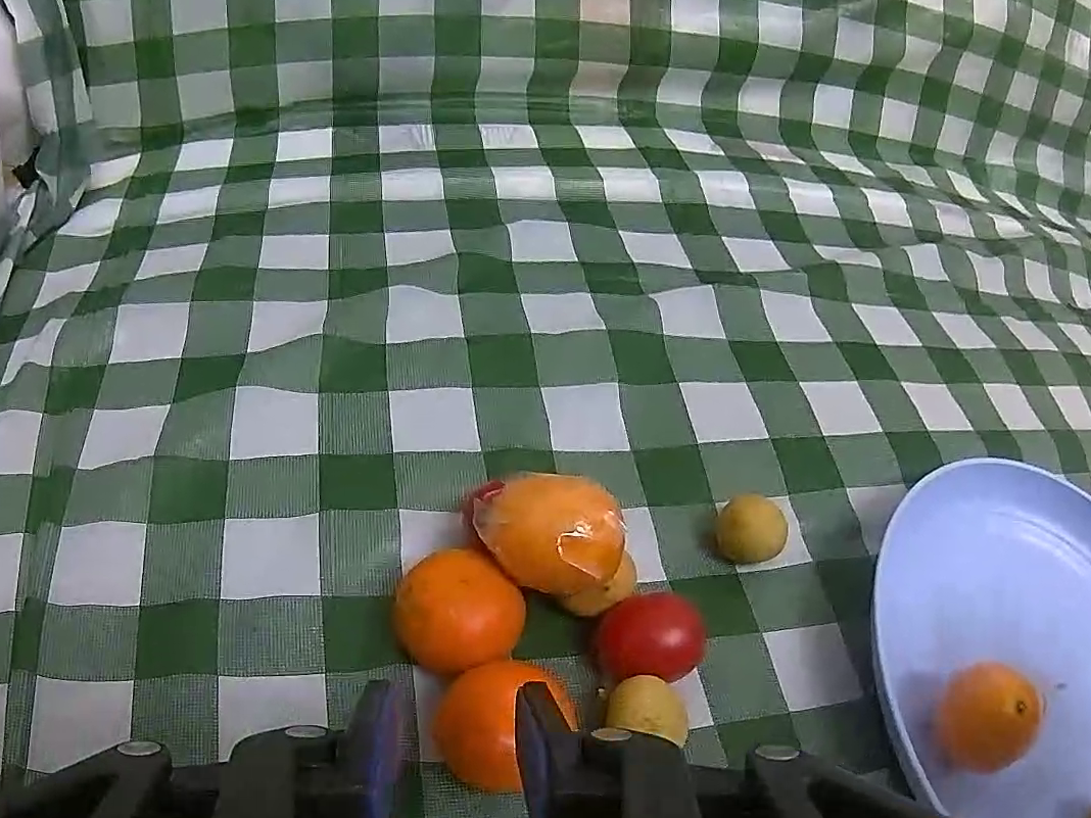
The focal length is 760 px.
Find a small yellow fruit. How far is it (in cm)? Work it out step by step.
Location: (750, 527)
Opposite edges: (751, 493), (751, 563)
Apparent size = 563 - 493 = 70 px
Physical size: about 2.6 cm
Depth = focal length * physical size / apparent size = 760 * 2.6 / 70 = 28.2 cm
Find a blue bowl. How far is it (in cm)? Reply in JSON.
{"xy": [1000, 559], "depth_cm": 27.0}
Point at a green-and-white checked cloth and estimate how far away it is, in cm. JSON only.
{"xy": [688, 172], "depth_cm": 41.8}
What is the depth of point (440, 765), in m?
0.219
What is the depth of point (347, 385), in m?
0.304
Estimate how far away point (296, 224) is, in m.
0.371
